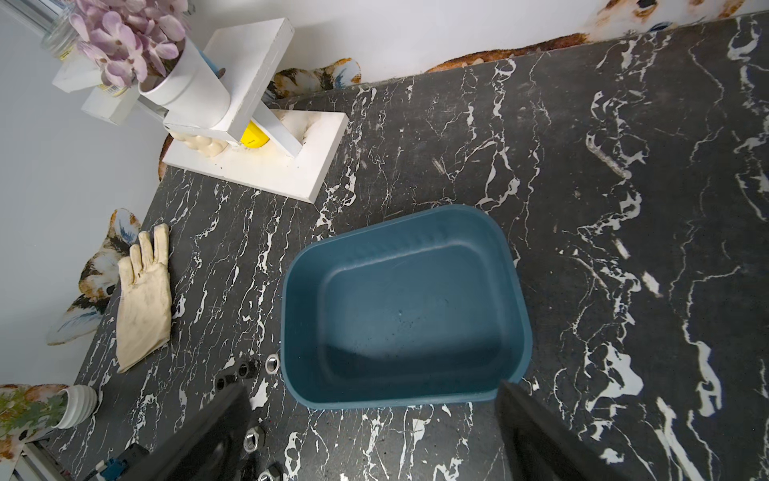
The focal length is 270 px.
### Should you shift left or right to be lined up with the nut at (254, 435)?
left

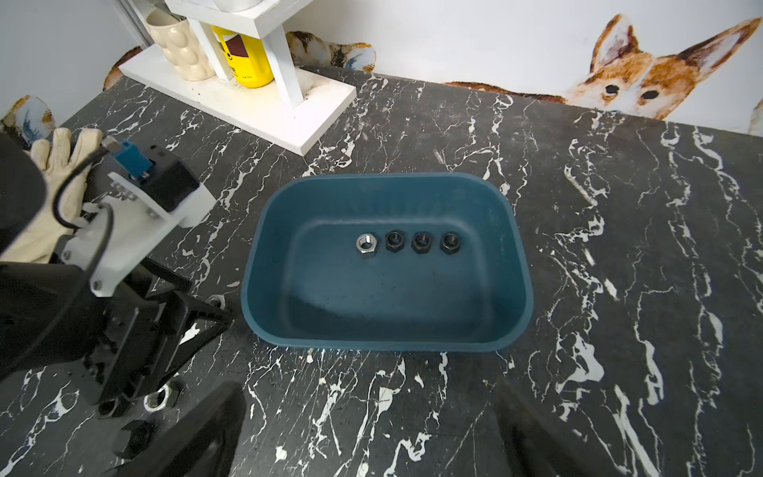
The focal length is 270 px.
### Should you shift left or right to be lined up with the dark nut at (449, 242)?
right

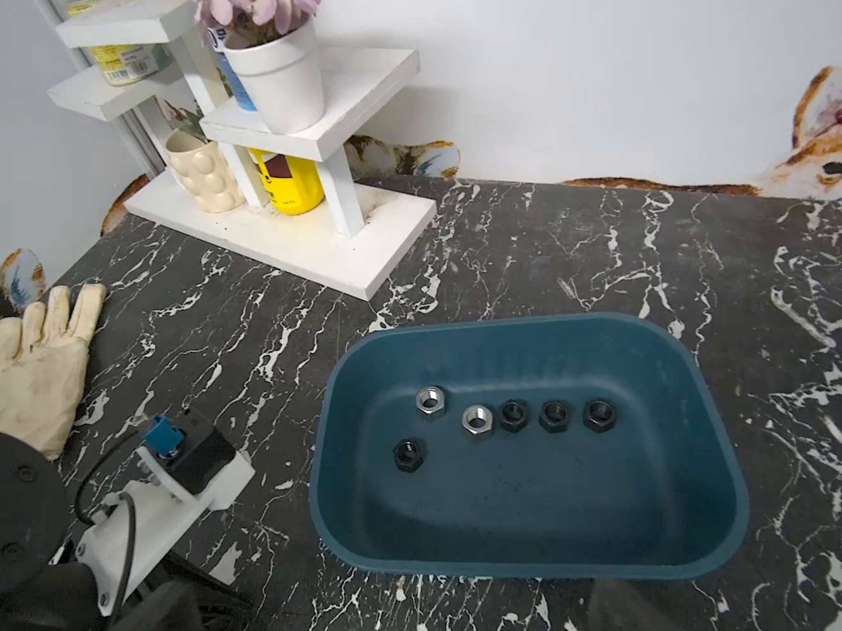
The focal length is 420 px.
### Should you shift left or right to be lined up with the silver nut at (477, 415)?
right

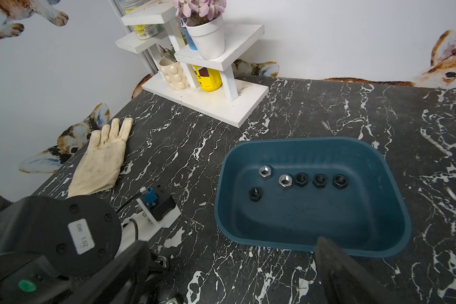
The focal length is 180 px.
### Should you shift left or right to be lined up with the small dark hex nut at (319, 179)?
right

